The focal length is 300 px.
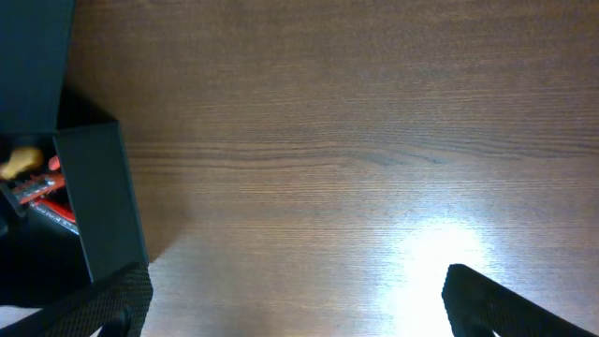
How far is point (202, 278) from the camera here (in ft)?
1.236

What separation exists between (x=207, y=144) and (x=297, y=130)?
9.9 cm

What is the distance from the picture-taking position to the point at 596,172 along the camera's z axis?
303 mm

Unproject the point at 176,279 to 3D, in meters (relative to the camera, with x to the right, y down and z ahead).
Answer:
(-0.152, 0.141, 0.381)

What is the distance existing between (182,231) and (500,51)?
15.12 inches

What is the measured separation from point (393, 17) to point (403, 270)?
270 mm

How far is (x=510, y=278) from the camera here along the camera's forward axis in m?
0.342

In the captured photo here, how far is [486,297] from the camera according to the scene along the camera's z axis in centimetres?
7.4

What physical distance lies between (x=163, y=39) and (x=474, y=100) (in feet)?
1.034

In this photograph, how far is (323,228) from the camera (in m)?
0.345

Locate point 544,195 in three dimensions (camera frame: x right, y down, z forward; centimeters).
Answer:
(25.8, 2.9, 31.3)

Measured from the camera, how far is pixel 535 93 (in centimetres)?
28.8

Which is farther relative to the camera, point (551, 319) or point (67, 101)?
point (67, 101)

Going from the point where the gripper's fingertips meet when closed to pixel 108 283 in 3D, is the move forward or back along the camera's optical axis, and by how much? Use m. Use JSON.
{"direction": "back", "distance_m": 0.019}

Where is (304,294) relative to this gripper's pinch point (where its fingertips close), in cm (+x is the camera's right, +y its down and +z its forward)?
(1.0, 12.1, 27.6)

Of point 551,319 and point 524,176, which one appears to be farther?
point 524,176

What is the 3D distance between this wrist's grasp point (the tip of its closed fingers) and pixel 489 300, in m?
0.052

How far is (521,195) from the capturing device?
0.315 meters

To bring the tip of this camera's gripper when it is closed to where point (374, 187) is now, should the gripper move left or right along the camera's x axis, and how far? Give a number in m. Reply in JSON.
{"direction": "right", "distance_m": 0.084}

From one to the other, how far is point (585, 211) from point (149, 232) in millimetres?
484

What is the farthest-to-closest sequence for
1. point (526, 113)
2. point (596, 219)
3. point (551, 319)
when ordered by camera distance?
point (596, 219), point (526, 113), point (551, 319)

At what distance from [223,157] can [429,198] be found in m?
0.227

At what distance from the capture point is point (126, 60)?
12.31 inches

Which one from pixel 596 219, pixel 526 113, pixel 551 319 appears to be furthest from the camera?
pixel 596 219

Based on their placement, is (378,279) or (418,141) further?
(378,279)

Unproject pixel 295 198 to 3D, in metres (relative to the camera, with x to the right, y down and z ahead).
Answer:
(-0.002, 0.035, 0.337)

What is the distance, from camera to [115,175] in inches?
12.77
